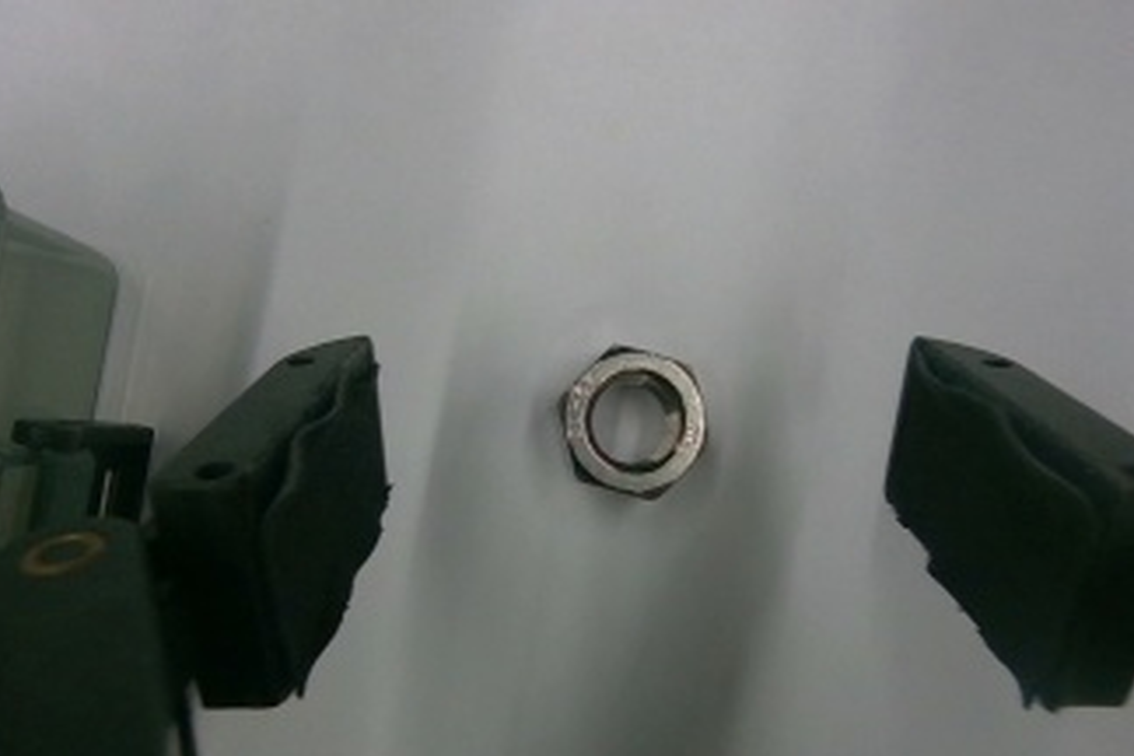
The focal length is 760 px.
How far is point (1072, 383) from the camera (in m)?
0.128
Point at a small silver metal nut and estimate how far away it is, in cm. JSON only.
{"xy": [628, 369], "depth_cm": 11.4}
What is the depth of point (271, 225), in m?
0.117
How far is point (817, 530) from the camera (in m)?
0.123
